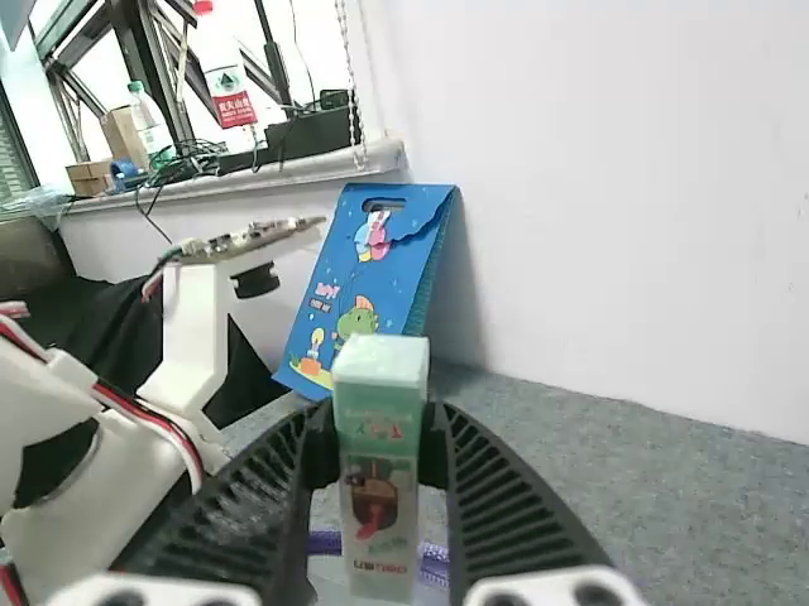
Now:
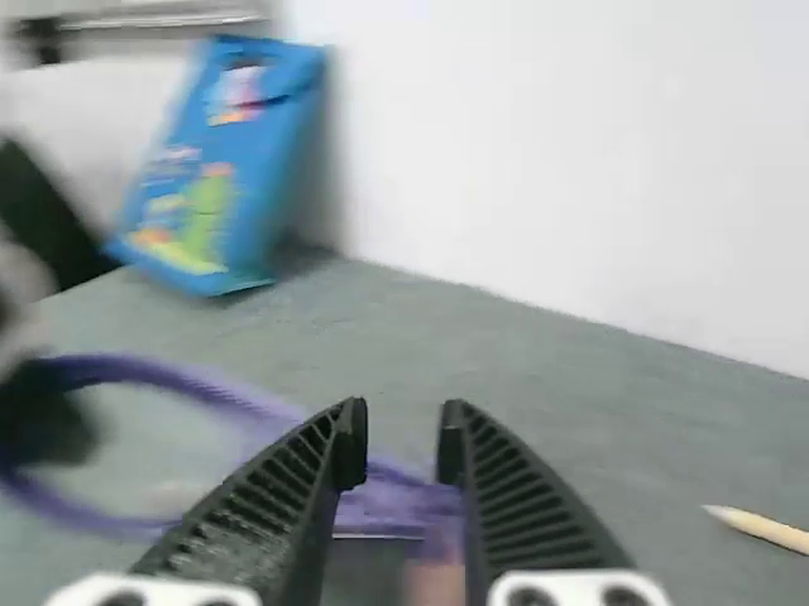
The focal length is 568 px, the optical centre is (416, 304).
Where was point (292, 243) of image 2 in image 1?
[436, 362]
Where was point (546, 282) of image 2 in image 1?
[705, 393]
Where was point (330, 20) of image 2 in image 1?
[459, 161]
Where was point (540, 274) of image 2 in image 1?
[697, 385]
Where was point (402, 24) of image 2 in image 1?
[527, 158]
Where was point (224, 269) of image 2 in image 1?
hidden
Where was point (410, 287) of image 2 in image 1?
[554, 403]
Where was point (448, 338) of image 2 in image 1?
[603, 461]
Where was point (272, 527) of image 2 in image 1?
on the gripper
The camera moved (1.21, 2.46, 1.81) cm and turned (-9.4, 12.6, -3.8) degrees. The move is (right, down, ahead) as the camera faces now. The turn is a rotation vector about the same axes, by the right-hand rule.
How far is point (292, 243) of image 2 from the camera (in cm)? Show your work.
In image 1: (436, 362)
Lens distortion: small
Without the rotation = (436, 362) rotated by (9.4, -12.6, 3.8) degrees = (309, 265)
Shift in y = 265 - 243 = 22 px
Pixels from centre = 265 - 304 = -39 px
Depth = (focal length × move down - pixels from centre × move ahead) / shift = (568 × 2.46 - (-39) × 1.81) / 22 = (1397.28 - (-70.59)) / 22 = 1467.87 / 22 = 66.7 cm
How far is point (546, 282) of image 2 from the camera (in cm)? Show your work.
In image 1: (705, 393)
Lens distortion: small
Without the rotation = (705, 393) rotated by (9.4, -12.6, 3.8) degrees = (556, 309)
Shift in y = 309 - 282 = 27 px
Pixels from centre = 309 - 304 = 5 px
Depth = (focal length × move down - pixels from centre × move ahead) / shift = (568 × 2.46 - 5 × 1.81) / 27 = (1397.28 - 9.05) / 27 = 1388.23 / 27 = 51.4 cm
